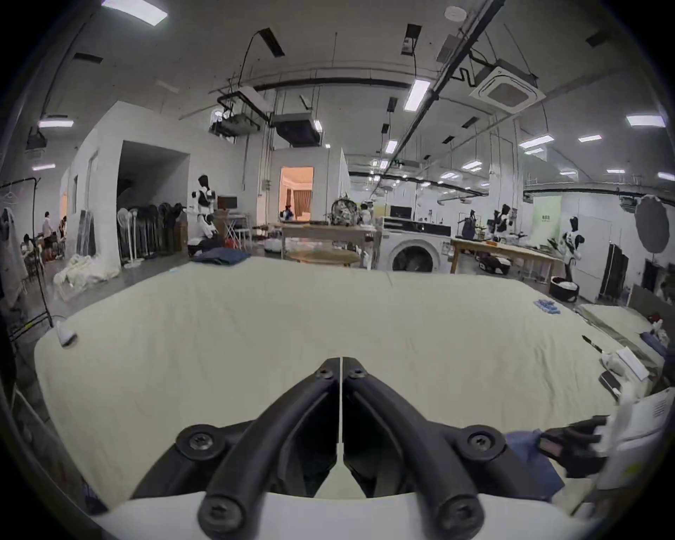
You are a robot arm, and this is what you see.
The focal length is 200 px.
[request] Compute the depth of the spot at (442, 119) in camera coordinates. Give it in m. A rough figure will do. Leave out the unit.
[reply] 5.77
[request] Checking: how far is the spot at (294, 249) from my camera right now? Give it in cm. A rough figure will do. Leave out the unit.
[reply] 216
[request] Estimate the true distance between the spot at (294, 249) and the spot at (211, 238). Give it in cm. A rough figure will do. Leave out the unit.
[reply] 218
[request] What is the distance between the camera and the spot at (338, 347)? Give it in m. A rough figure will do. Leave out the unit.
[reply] 0.41
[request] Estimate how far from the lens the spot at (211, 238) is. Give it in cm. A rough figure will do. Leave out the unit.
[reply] 323
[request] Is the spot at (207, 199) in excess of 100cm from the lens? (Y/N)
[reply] Y.
